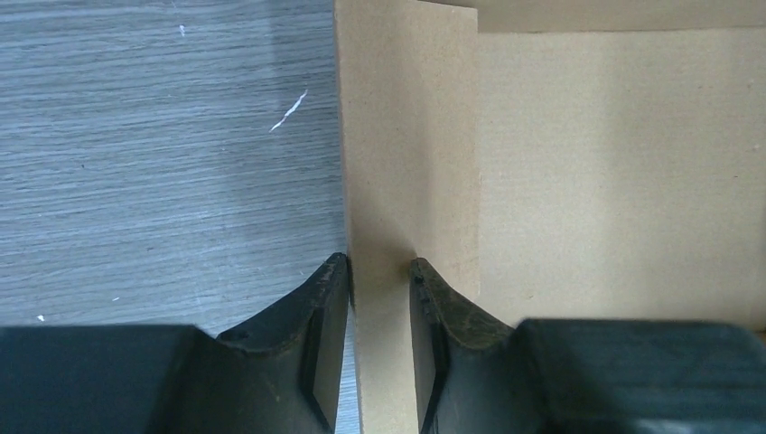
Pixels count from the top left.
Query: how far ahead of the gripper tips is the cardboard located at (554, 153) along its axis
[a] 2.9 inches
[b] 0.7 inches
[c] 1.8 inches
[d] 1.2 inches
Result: a
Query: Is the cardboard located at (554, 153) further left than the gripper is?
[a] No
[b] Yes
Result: a
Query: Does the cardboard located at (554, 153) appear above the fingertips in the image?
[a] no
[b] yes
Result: b
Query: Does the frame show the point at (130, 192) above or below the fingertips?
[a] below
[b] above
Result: b
